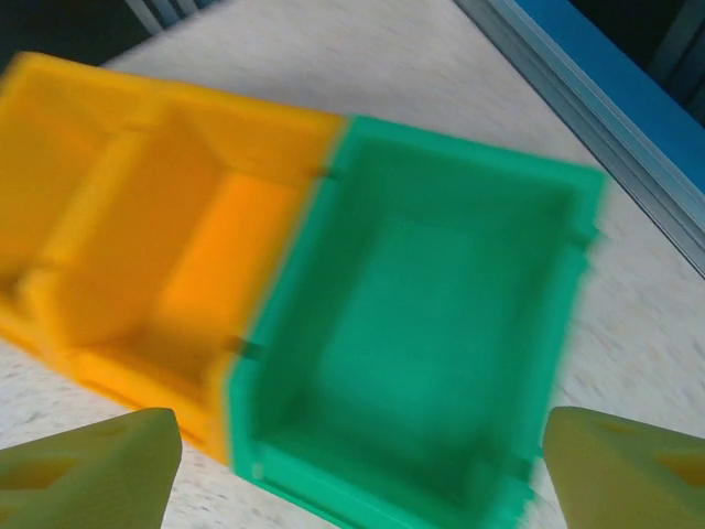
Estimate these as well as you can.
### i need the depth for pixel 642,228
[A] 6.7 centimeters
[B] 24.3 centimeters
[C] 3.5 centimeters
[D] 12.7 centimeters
[B]

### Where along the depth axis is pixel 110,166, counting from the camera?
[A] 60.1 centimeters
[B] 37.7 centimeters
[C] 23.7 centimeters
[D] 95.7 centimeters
[C]

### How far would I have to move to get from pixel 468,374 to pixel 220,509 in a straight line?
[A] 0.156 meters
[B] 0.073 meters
[A]

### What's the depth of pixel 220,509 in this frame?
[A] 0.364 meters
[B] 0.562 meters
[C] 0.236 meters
[C]

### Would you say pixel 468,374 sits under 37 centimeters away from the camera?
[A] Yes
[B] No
[A]

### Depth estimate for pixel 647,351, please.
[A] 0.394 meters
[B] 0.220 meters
[B]

